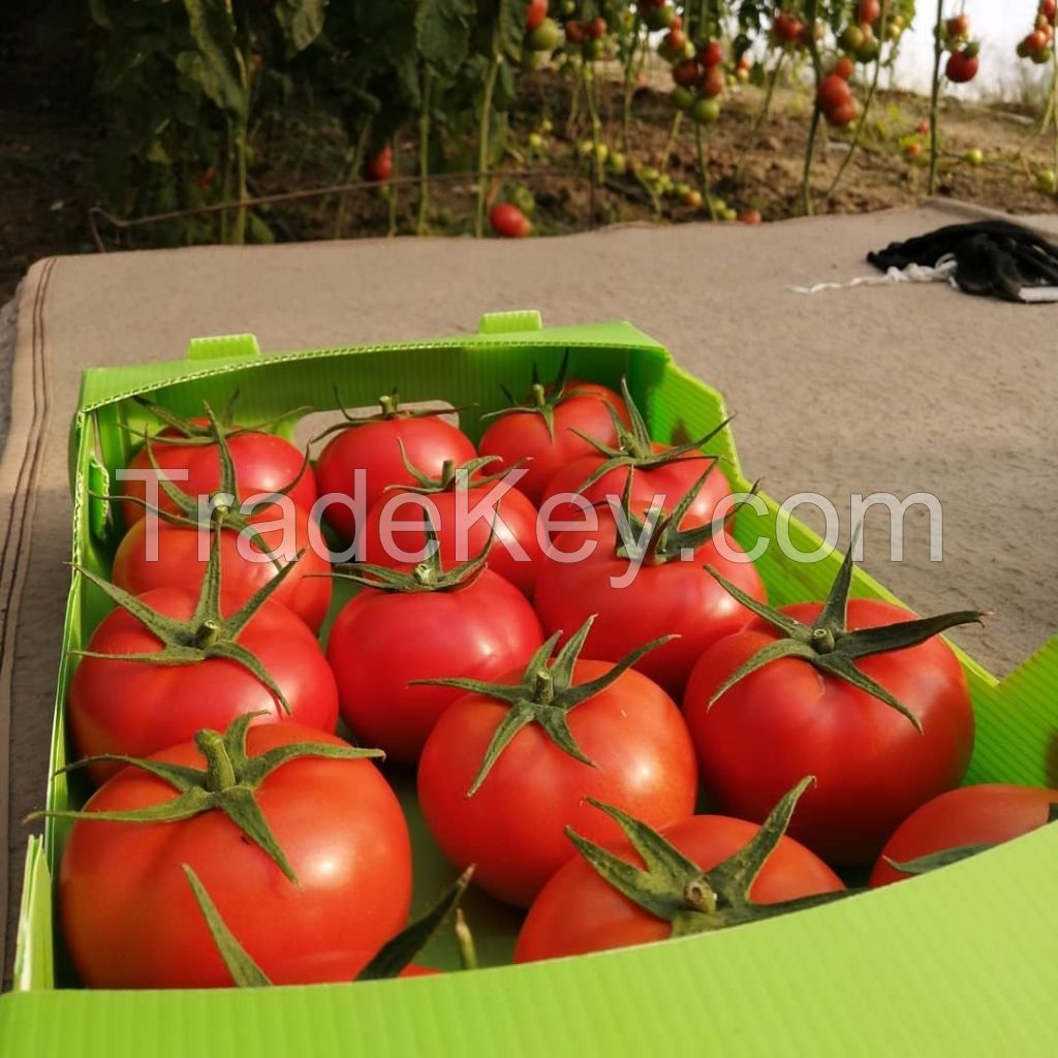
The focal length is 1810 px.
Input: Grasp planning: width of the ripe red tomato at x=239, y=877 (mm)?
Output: 77 millimeters
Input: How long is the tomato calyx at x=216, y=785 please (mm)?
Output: 78 millimeters
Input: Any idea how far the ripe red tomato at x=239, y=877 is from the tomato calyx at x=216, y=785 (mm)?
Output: 21 millimeters
